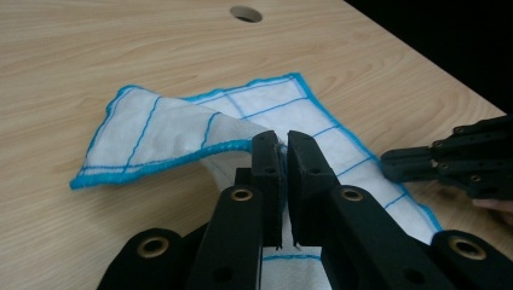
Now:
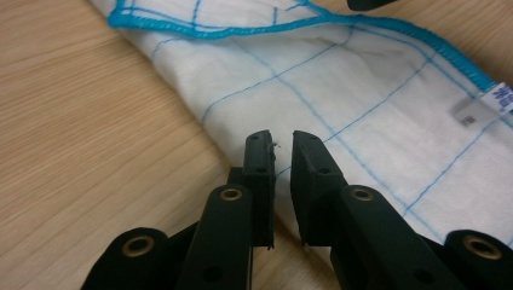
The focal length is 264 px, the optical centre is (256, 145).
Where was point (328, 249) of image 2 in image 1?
on the gripper
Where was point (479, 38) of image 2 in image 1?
hidden
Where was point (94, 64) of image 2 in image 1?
hidden
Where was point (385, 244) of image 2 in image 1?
on the gripper
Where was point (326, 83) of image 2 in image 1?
hidden
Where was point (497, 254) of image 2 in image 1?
on the gripper
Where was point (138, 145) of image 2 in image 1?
hidden
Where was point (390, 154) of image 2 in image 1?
hidden
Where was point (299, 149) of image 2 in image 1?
on the gripper
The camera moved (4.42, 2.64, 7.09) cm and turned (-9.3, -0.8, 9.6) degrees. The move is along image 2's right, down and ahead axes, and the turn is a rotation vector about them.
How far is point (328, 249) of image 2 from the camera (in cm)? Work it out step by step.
In image 1: it moves with the camera, so can't triangulate
Estimated depth ≈ 10.0 cm
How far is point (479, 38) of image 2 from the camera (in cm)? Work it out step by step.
In image 1: hidden, so can't triangulate
Estimated depth ≈ 20.8 cm
